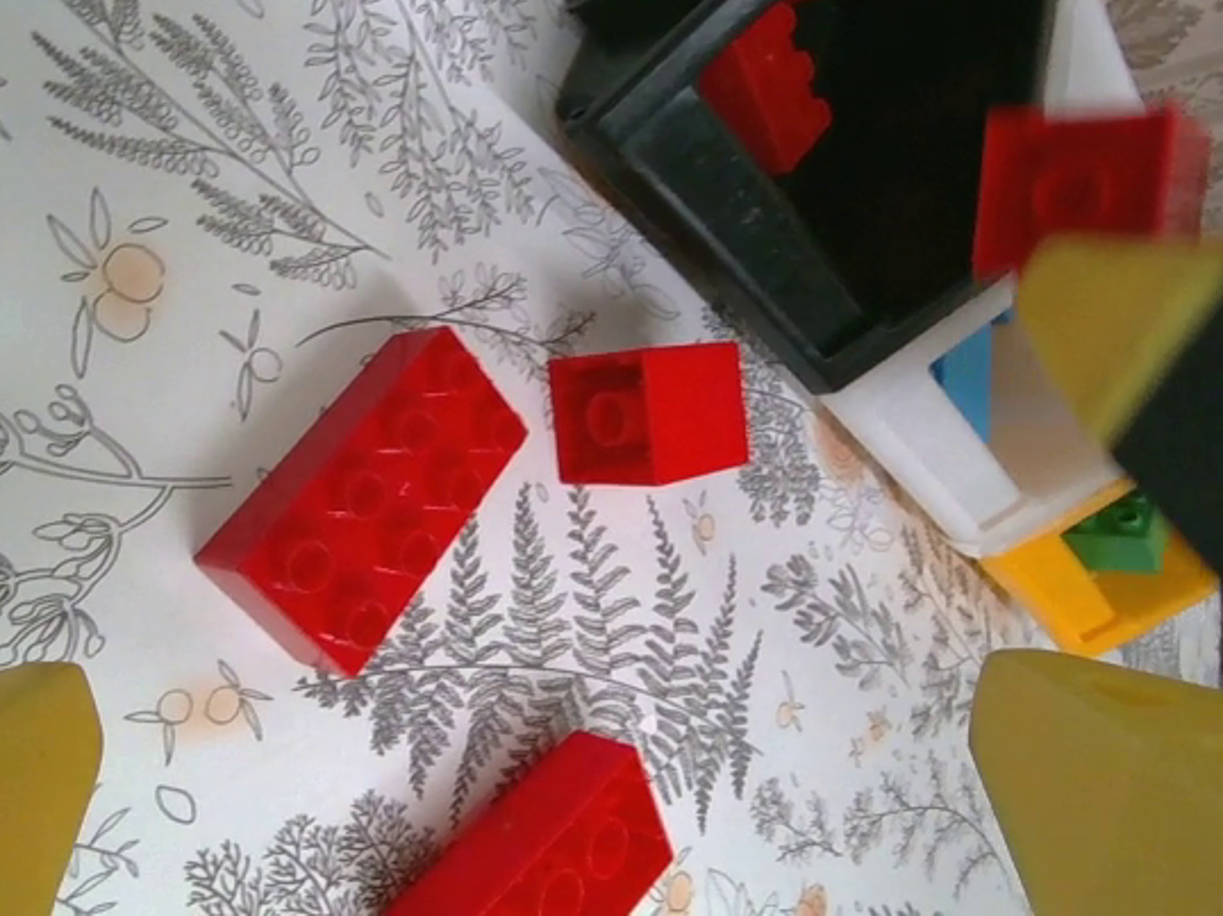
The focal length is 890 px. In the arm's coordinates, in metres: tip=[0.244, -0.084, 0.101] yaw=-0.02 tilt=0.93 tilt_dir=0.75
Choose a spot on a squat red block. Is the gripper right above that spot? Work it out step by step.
Squat red block: at (335, 542)
Going straight down, the gripper lands at: (186, 617)
Offset right in the picture ≈ 0.018 m
Offset up in the picture ≈ 0.012 m
Picture right, in the arm's axes = (cos(yaw), sin(yaw)) = (cos(-0.02), sin(-0.02)) = (1.000, -0.020)
Picture up, in the arm's axes = (-sin(yaw), cos(yaw)) = (0.020, 1.000)
Move = offset right · picture right + offset up · picture up = 0.018 · (1.000, -0.020) + 0.012 · (0.020, 1.000) = (0.018, 0.012) m
Target = tip + move = (0.244, -0.084) + (0.018, 0.012) = (0.262, -0.072) m
Distance to move = √(0.018² + 0.012²) = 0.022 m
Lined up (within 0.02 m)? 0.022 ≥ 0.02, so no
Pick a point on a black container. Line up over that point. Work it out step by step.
Black container: at (901, 28)
Going straight down, the gripper lands at: (186, 617)
Offset right in the picture ≈ 0.228 m
Offset up in the picture ≈ 0.181 m
Picture right, in the arm's axes = (cos(yaw), sin(yaw)) = (cos(-0.02), sin(-0.02)) = (1.000, -0.020)
Picture up, in the arm's axes = (-sin(yaw), cos(yaw)) = (0.020, 1.000)
Move = offset right · picture right + offset up · picture up = 0.228 · (1.000, -0.020) + 0.181 · (0.020, 1.000) = (0.232, 0.176) m
Target = tip + move = (0.244, -0.084) + (0.232, 0.176) = (0.476, 0.092) m
Distance to move = √(0.232² + 0.176²) = 0.291 m
Lined up already (within 0.02 m)? 0.291 ≥ 0.02, so no
